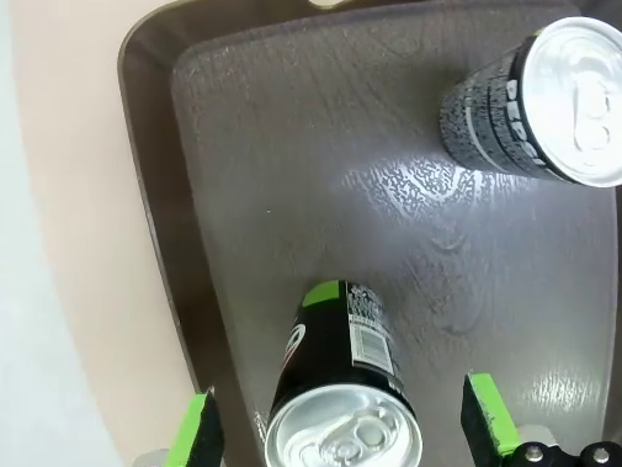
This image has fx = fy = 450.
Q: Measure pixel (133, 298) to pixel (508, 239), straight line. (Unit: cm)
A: Pixel (508, 239) lies at a distance from pixel (133, 298) of about 22.2 cm.
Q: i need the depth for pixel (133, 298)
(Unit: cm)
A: The distance between the camera and pixel (133, 298) comes out to 25.4 cm.
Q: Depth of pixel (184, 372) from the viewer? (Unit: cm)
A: Pixel (184, 372) sits 26.1 cm from the camera.
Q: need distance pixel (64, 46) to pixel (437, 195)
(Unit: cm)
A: Pixel (64, 46) and pixel (437, 195) are 23.7 cm apart.
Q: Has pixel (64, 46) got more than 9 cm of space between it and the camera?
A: Yes.
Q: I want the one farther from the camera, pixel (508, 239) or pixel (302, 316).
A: In terms of distance to the camera, between pixel (508, 239) and pixel (302, 316) the larger belongs to pixel (508, 239).
